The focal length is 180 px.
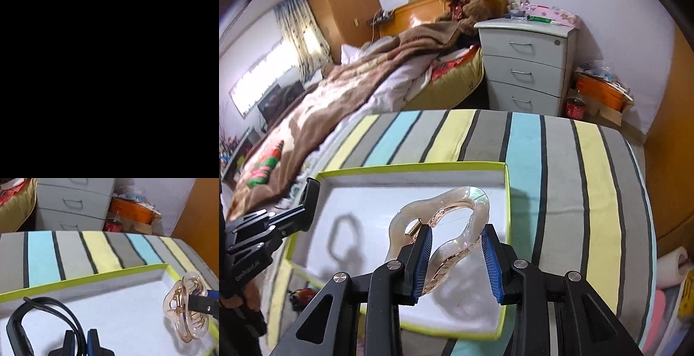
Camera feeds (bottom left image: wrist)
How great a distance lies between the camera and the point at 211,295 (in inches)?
7.98

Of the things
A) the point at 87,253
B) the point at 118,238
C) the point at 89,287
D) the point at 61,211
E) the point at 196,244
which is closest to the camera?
the point at 89,287

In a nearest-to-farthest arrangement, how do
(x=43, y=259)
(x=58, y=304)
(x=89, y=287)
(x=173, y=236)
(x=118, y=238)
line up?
1. (x=58, y=304)
2. (x=89, y=287)
3. (x=43, y=259)
4. (x=118, y=238)
5. (x=173, y=236)

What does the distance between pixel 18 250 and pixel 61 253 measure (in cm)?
7.2

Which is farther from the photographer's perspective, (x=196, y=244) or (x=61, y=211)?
(x=196, y=244)

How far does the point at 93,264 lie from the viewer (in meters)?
0.283

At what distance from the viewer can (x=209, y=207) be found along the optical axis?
0.944m

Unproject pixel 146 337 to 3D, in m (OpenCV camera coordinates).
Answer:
(0.049, 0.086, 0.206)

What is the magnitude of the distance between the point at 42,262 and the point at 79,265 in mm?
57

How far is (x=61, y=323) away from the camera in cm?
18.6

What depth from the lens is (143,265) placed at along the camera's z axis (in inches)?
12.76

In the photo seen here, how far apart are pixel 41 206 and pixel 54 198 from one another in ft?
0.296

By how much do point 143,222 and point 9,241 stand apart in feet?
3.393

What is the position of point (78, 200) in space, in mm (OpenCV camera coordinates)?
(-149, -347, 859)

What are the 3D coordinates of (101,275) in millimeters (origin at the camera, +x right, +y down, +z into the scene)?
(-10, 11, 221)

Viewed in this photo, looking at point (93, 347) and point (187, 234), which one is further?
point (187, 234)

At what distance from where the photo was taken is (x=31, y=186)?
785mm

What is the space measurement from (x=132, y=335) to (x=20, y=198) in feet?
2.581

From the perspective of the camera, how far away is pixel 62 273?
249 mm

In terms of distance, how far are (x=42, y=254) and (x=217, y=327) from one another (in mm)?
330

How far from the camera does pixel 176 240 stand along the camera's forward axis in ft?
1.523

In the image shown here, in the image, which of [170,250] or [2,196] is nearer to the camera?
[170,250]

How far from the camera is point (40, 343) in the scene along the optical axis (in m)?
0.161
